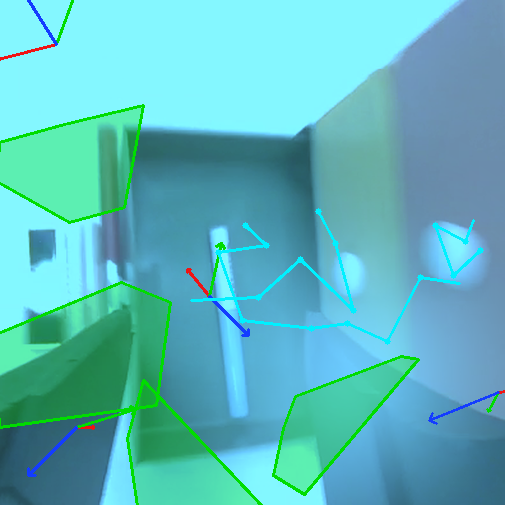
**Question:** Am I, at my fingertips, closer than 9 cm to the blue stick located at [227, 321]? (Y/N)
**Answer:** N

